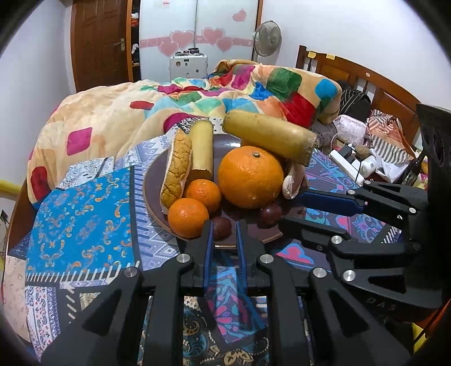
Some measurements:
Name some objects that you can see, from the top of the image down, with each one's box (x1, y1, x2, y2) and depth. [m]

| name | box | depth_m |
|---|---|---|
| white case | [169, 53, 208, 80] | 1.315 |
| colorful patchwork blanket | [27, 60, 341, 206] | 0.380 |
| black backpack | [337, 81, 371, 124] | 0.748 |
| yellow cylindrical food | [222, 110, 317, 166] | 0.148 |
| yellow cylindrical food | [188, 120, 213, 182] | 0.218 |
| yellow bread slice | [160, 129, 192, 215] | 0.148 |
| brown round plate | [144, 134, 305, 249] | 0.257 |
| large orange fruit | [218, 146, 284, 209] | 0.147 |
| white power strip | [329, 150, 364, 186] | 0.583 |
| large orange fruit | [184, 179, 221, 213] | 0.157 |
| large orange fruit | [167, 198, 209, 238] | 0.126 |
| dark red grape | [212, 217, 232, 241] | 0.137 |

